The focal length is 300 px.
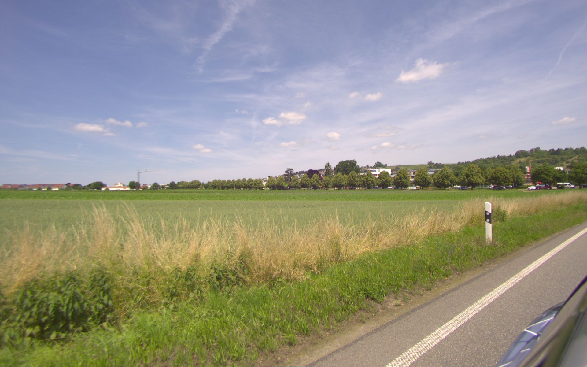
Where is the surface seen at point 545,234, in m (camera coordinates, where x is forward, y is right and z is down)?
(8.56, 7.23, 1.46)

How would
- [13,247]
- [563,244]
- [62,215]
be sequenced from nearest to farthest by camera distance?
[13,247] < [563,244] < [62,215]

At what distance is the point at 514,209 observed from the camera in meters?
12.8

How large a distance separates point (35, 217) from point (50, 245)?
7702mm

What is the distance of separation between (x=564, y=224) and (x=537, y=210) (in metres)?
4.36

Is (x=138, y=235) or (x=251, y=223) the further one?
(x=251, y=223)

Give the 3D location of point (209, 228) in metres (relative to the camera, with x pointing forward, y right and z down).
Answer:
(9.67, -2.56, 1.50)

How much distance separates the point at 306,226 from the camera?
404 inches

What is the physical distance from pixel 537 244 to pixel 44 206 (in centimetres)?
2239

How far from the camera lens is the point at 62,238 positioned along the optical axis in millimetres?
7993

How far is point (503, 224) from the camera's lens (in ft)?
32.9

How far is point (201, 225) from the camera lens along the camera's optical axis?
10.6m

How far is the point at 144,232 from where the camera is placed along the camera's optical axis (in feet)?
29.0

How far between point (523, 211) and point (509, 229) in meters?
5.51

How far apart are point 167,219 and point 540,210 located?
671 inches

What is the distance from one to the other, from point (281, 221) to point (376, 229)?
3.74 m

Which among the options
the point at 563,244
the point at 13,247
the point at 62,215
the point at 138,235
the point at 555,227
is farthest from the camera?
the point at 62,215

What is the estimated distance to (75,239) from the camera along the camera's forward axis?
7997 millimetres

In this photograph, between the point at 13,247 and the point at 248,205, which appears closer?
the point at 13,247

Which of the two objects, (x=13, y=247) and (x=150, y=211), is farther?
(x=150, y=211)

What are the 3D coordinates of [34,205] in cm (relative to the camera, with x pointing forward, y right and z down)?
(1742, -1463, 141)

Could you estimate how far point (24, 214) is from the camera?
14028 mm

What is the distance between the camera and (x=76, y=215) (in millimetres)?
13802
